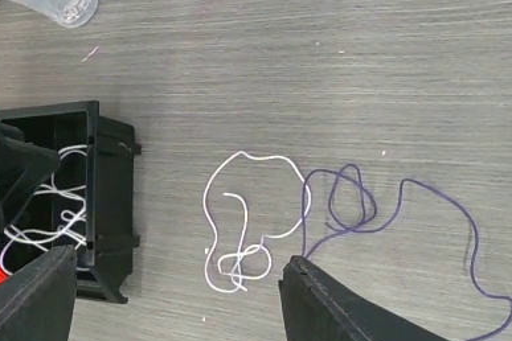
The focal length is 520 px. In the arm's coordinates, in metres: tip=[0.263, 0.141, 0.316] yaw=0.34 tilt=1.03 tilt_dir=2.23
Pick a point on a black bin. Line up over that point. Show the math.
Black bin: at (114, 221)
Spot straight below the gripper: (352, 250)
Offset right in the picture ≈ -0.199 m
Offset up in the picture ≈ 0.024 m
Picture right, in the arm's axes = (cos(yaw), sin(yaw)) = (cos(0.34), sin(0.34)) = (0.943, 0.333)
Picture up, in the arm's axes = (-sin(yaw), cos(yaw)) = (-0.333, 0.943)
Move = offset right · picture right + offset up · picture up = -0.199 · (0.943, 0.333) + 0.024 · (-0.333, 0.943) = (-0.196, -0.044) m
Goal = tip + move = (0.263, 0.141) + (-0.196, -0.044) = (0.067, 0.097) m
Distance to move = √((-0.196)² + (-0.044)²) = 0.201 m
Lined up to begin with (within 0.02 m)? 0.201 ≥ 0.02, so no
